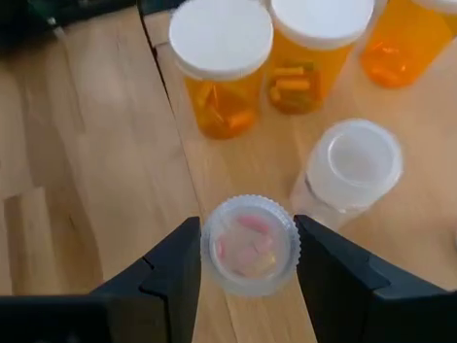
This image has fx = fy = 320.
[request] Counting the white cap near (x=221, y=28) and the small orange bottle near (x=420, y=24), how many lie further right in the image than the small orange bottle near (x=420, y=24): none or one?
Options: one | none
[reply] none
[request] Would telling the robot to swing its gripper rightward in the camera frame send it toward it or away from it, with respect to the small orange bottle near (x=420, y=24)?
Options: toward it | away from it
[reply] toward it
